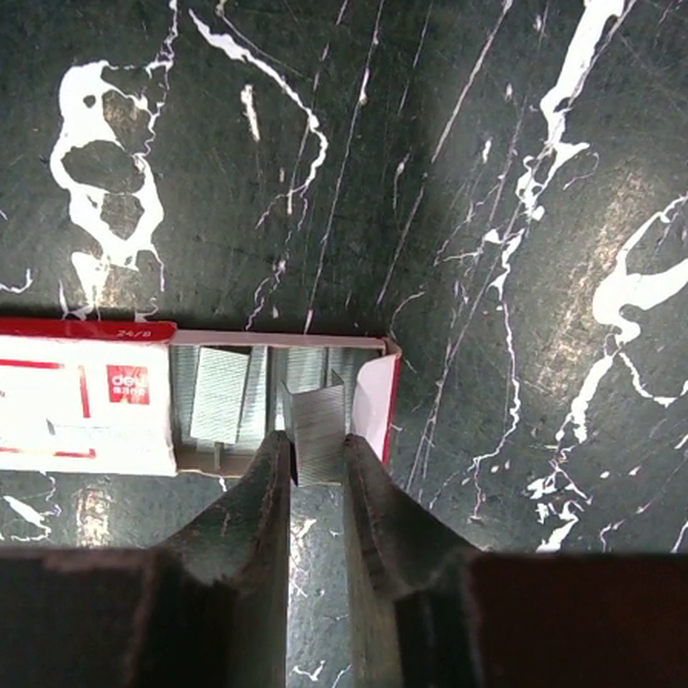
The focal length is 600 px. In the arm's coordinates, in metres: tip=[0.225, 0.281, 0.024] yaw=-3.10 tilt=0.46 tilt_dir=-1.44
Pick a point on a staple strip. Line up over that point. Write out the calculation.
Staple strip: at (323, 412)
Spot straight below the gripper: (321, 453)
Offset right in the picture ≈ 0.002 m
Offset up in the picture ≈ 0.013 m
Picture right, in the arm's axes = (cos(yaw), sin(yaw)) = (cos(-3.10), sin(-3.10)) = (-0.999, -0.042)
Picture up, in the arm's axes = (-sin(yaw), cos(yaw)) = (0.042, -0.999)
Move = offset right · picture right + offset up · picture up = 0.002 · (-0.999, -0.042) + 0.013 · (0.042, -0.999) = (-0.001, -0.013) m
Goal = tip + move = (0.225, 0.281) + (-0.001, -0.013) = (0.224, 0.268) m
Distance to move = √((-0.001)² + (-0.013)²) = 0.013 m
Lined up before moving (within 0.02 m)? 0.013 < 0.02, so yes
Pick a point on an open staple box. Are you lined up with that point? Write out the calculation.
Open staple box: at (33, 403)
Spot straight below the gripper: (321, 453)
Offset right in the picture ≈ -0.071 m
Offset up in the picture ≈ 0.012 m
Picture right, in the arm's axes = (cos(yaw), sin(yaw)) = (cos(-3.10), sin(-3.10)) = (-0.999, -0.042)
Picture up, in the arm's axes = (-sin(yaw), cos(yaw)) = (0.042, -0.999)
Move = offset right · picture right + offset up · picture up = -0.071 · (-0.999, -0.042) + 0.012 · (0.042, -0.999) = (0.071, -0.009) m
Goal = tip + move = (0.225, 0.281) + (0.071, -0.009) = (0.296, 0.272) m
Distance to move = √(0.071² + (-0.009)²) = 0.072 m
Lined up (within 0.02 m)? 0.072 ≥ 0.02, so no
